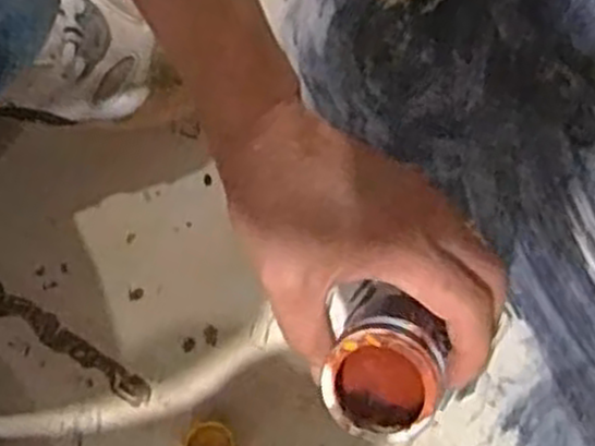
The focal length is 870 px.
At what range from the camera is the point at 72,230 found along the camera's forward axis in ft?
1.80

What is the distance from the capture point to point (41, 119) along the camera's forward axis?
0.53 metres

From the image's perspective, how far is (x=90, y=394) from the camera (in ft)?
1.73

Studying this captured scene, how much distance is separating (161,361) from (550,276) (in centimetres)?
23.9

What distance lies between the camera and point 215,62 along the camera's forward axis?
37.9cm

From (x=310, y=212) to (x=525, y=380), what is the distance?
205 millimetres

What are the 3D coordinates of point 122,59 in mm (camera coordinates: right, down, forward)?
(-103, -96, 517)

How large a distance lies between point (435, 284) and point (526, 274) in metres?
0.17

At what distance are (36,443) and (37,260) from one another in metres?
0.11

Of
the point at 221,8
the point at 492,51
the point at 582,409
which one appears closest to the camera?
the point at 221,8

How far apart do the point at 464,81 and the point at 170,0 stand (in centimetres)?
23.9

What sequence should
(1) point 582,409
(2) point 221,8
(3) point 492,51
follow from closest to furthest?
(2) point 221,8
(1) point 582,409
(3) point 492,51

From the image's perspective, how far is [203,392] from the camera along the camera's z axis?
1.714ft

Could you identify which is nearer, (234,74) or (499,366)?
(234,74)

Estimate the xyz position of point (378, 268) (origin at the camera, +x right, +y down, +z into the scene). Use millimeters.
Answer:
(35, 20, 372)

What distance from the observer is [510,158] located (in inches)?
21.06

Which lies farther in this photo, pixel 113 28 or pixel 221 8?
pixel 113 28

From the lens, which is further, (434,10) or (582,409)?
(434,10)

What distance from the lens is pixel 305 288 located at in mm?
381

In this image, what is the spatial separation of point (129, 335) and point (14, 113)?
0.15m

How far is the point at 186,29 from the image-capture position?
0.38 metres

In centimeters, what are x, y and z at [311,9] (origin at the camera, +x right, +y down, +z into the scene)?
(0.9, -13.8, 56.3)

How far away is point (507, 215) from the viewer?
52.9cm
